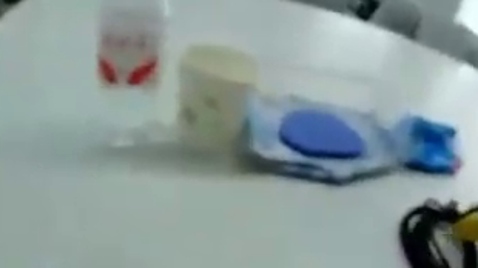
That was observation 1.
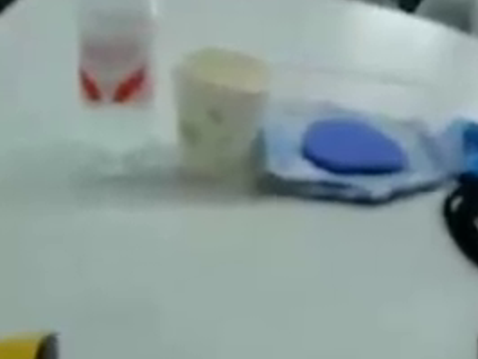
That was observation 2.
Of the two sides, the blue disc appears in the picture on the right.
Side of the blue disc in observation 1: right.
